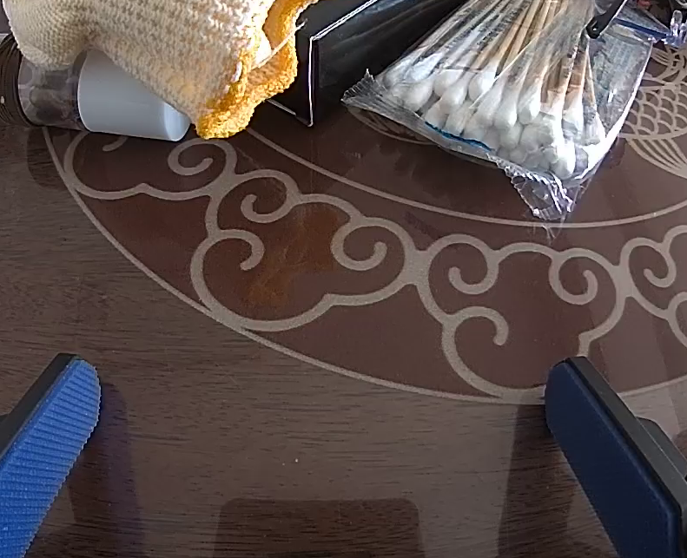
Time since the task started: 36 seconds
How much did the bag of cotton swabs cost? I can't tell from the photo.
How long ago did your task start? The task started 36 seconds ago.
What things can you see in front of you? I can see a bag of cotton swabs, a cream and yellow-orange cloth, a black box-like object, and a bottle-like item with a white end, all on a dark patterned table.
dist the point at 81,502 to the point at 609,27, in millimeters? 217 mm
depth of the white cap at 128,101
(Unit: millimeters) 130 mm
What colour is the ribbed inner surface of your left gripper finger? Blue.
